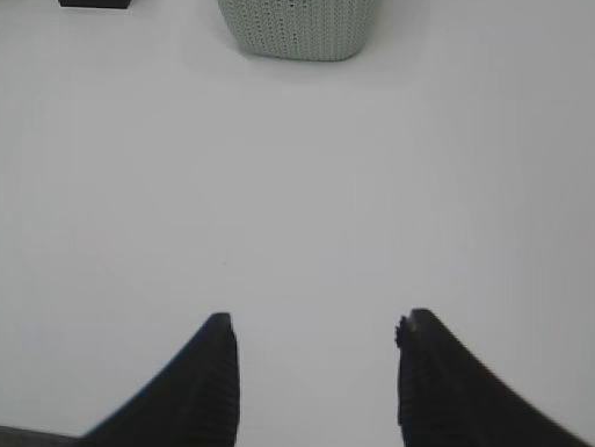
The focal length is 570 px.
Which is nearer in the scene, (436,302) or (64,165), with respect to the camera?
(436,302)

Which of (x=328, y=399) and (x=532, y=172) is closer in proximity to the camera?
(x=328, y=399)

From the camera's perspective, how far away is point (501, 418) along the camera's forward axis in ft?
0.254

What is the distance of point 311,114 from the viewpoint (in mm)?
478

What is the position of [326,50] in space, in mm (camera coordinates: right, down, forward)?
(26, -153, 500)

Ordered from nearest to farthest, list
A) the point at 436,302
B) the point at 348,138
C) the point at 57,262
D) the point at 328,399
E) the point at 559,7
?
the point at 328,399 → the point at 436,302 → the point at 57,262 → the point at 348,138 → the point at 559,7

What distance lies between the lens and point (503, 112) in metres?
0.465

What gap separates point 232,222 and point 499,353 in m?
0.201

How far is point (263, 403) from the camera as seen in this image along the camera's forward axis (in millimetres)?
339

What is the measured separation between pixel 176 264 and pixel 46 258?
0.092m

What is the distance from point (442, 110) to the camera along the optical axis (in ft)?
1.545

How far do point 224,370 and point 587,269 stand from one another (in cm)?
34.2

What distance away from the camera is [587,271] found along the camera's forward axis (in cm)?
37.4

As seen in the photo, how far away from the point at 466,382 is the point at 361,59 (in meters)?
0.463

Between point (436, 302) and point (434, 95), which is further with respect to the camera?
point (434, 95)

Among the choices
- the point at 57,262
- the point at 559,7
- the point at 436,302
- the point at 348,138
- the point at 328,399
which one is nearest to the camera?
the point at 328,399

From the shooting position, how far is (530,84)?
482 mm

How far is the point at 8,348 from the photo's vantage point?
14.61 inches

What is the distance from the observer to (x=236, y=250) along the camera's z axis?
0.402m

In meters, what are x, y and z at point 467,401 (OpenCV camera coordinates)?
(0.025, 0.025, 0.082)

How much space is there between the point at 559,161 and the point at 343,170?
166 millimetres

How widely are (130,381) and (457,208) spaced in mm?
249

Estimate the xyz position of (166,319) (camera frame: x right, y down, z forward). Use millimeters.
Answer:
(-85, 62, 375)
